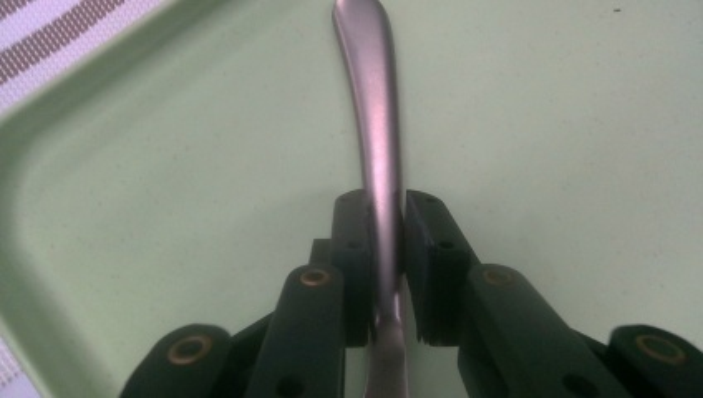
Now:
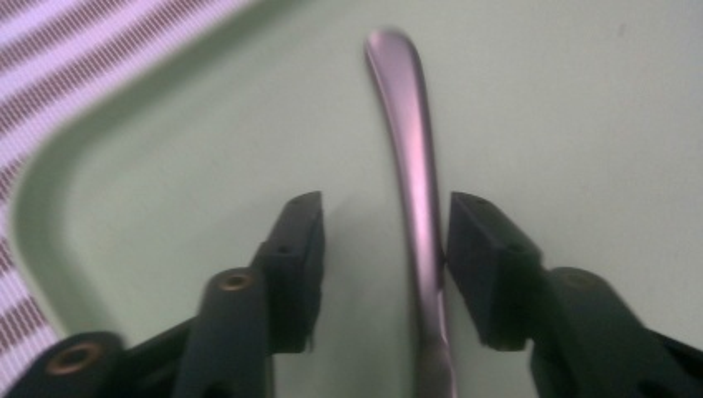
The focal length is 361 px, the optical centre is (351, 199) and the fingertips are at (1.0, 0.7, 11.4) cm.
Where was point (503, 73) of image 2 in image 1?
[483, 57]
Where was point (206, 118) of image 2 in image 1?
[166, 109]
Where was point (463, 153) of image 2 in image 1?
[431, 147]
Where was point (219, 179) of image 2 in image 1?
[182, 177]
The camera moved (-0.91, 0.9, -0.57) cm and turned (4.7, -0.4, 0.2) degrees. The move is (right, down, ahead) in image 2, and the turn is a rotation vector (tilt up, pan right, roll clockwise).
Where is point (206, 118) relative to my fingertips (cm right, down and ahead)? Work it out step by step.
In image 1: (166, 109)
Lens distortion: small
With the camera's turn undone = (166, 109) rotated by (-4.7, 0.4, -0.2) degrees = (172, 141)
Disparity in x = 172 - 206 = -34 px
Pixels from centre = 172 - 351 = -179 px
Depth = (focal length * move right - pixels from centre * move ahead) / disparity = (361 * (-0.91) - (-179) * (-0.57)) / (-34) = (-328.51 - 102.03) / (-34) = -430.54 / (-34) = 12.7 cm
Right of the camera = (x - centre x) * depth / focal length = (206 - 351) * 12.7 / 361 = -5.1 cm
Down from the camera = (y - centre y) * depth / focal length = (118 - 199) * 12.7 / 361 = -2.8 cm
From the fingertips = (right, down, depth) - fingertips = (-5.1, -2.8, 12.7) - (1.0, 0.7, 11.4) = (-6.1, -3.5, 1.3) cm
Between the fingers? no
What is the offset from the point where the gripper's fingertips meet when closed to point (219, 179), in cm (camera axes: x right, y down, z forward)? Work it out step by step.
In image 1: (182, 177)
Lens distortion: small
With the camera's turn undone = (182, 177) rotated by (-4.7, 0.4, -0.2) degrees = (185, 207)
Disparity in x = 185 - 219 = -34 px
Pixels from centre = 185 - 351 = -166 px
Depth = (focal length * move right - pixels from centre * move ahead) / disparity = (361 * (-0.91) - (-166) * (-0.57)) / (-34) = (-328.51 - 94.62) / (-34) = -423.13 / (-34) = 12.4 cm
Right of the camera = (x - centre x) * depth / focal length = (219 - 351) * 12.4 / 361 = -4.5 cm
Down from the camera = (y - centre y) * depth / focal length = (179 - 199) * 12.4 / 361 = -0.7 cm
From the fingertips = (right, down, depth) - fingertips = (-4.5, -0.7, 12.4) - (1.0, 0.7, 11.4) = (-5.5, -1.4, 1.0) cm
Between the fingers? no
